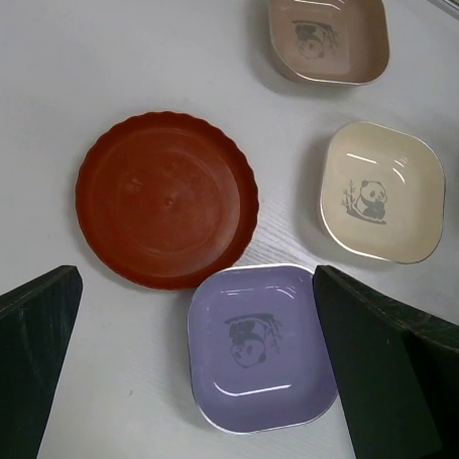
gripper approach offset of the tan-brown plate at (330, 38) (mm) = 383
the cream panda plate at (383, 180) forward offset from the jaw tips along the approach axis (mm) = 244
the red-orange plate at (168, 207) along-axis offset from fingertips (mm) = 178
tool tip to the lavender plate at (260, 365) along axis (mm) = 56
